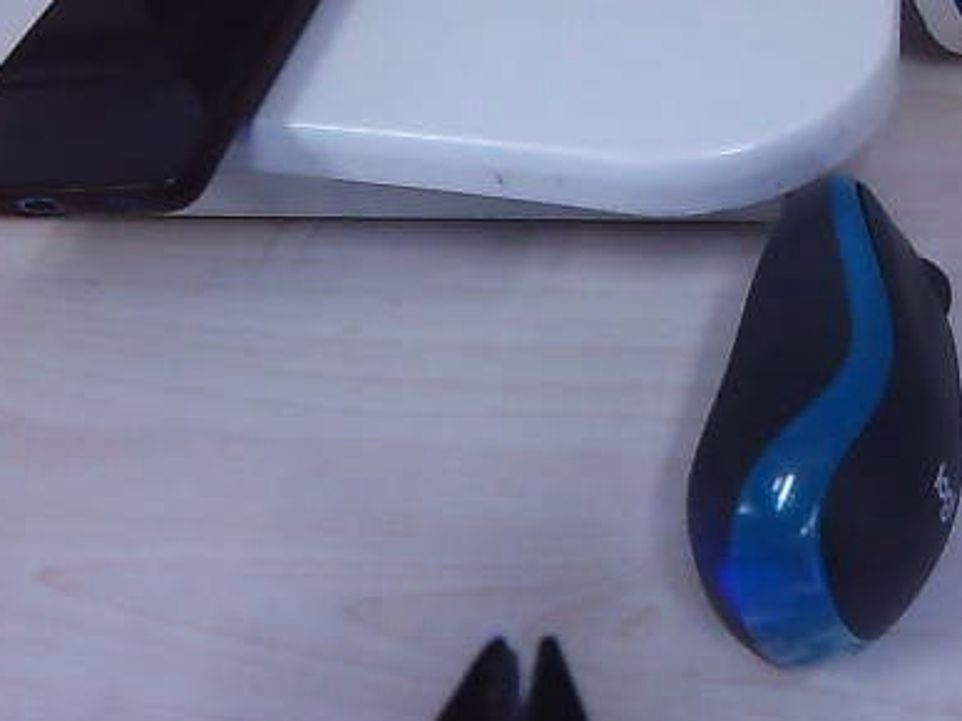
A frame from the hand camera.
Q1. If the blue-and-grey mouse at column 829, row 461 were pushed straight toward the phone at column 110, row 113, which way would it move from the camera's view, left or right?
A1. Left.

Q2. Looking at this photo, which side of the phone at column 110, row 113 holds the blue-and-grey mouse at column 829, row 461, left or right?
A2. Right.

Q3. Taking the top-left corner as the origin, which would have the minimum y pixel coordinate, the blue-and-grey mouse at column 829, row 461 or the phone at column 110, row 113?
A3. The phone.

